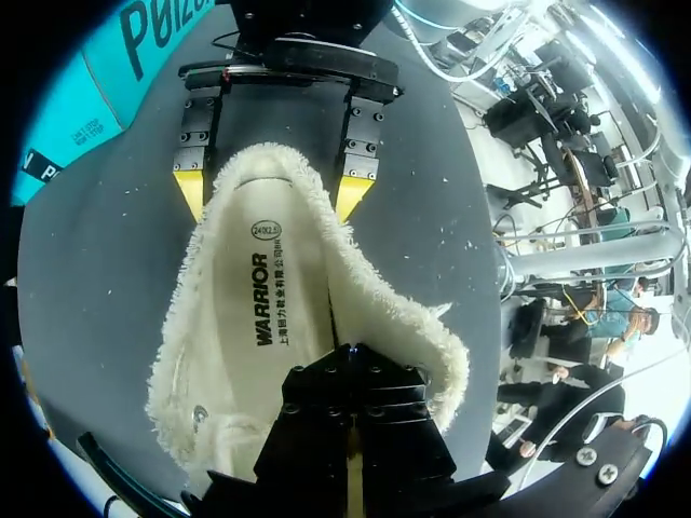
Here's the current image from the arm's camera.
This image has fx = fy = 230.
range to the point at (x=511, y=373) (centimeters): 125.3
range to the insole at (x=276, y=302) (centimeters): 12.2
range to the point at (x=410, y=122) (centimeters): 20.6
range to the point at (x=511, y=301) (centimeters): 89.0
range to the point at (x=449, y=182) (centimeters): 21.5
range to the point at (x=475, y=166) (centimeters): 24.1
